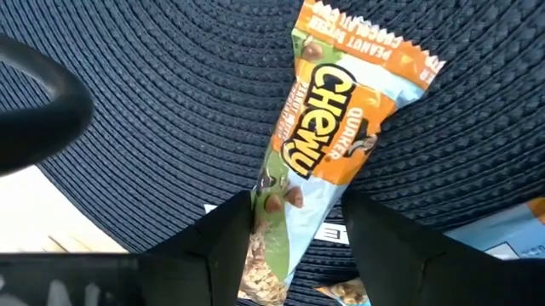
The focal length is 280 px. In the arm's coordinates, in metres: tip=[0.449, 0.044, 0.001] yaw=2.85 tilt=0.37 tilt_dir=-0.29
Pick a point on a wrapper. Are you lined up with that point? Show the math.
Wrapper: at (366, 73)
Where the gripper would land: (299, 203)
Gap right in the picture ≈ 0.021 m
Gap up in the picture ≈ 0.051 m
Picture right, in the arm's axes = (cos(yaw), sin(yaw)) = (cos(2.85), sin(2.85)) = (-0.958, 0.287)
Picture up, in the arm's axes = (-sin(yaw), cos(yaw)) = (-0.287, -0.958)
Move = gap right × picture right + gap up × picture up = 0.021 × (-0.958, 0.287) + 0.051 × (-0.287, -0.958) = (-0.035, -0.043) m
Target = tip + move = (0.449, 0.044) + (-0.035, -0.043) = (0.414, 0.001) m
Distance to move = √((-0.035)² + (-0.043)²) = 0.055 m
Lined up (within 0.02 m)? 0.055 ≥ 0.02, so no
